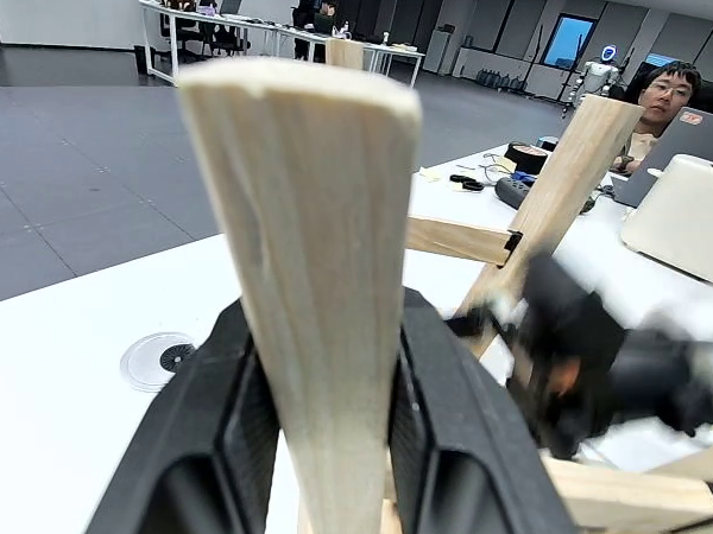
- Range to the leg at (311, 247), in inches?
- 2.1 in
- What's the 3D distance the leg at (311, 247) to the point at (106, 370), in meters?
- 0.291 m
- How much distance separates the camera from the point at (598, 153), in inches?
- 7.7 in
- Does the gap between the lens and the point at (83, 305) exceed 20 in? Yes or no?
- No
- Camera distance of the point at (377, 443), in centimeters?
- 7.2 cm
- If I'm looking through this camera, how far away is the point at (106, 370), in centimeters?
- 26.6 cm
